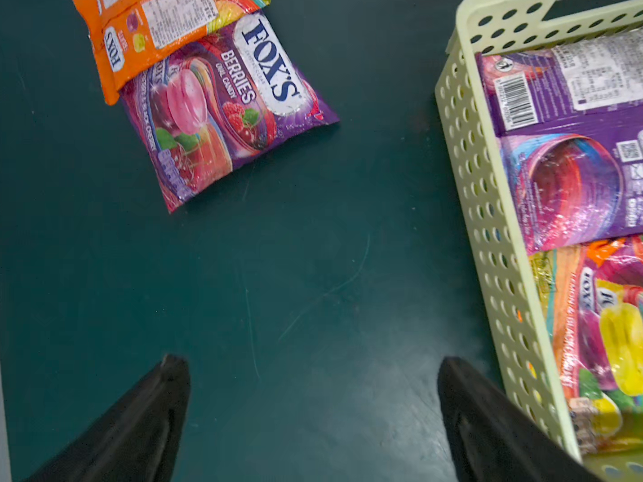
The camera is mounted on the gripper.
The remaining forward travel before the fingers are even with the orange packet seen at (166, 13) is 23.4 cm.
In the plane at right angles to the fingers, the tool must move to align with the orange packet seen at (166, 13) by 12.3 cm left and 10.7 cm up.
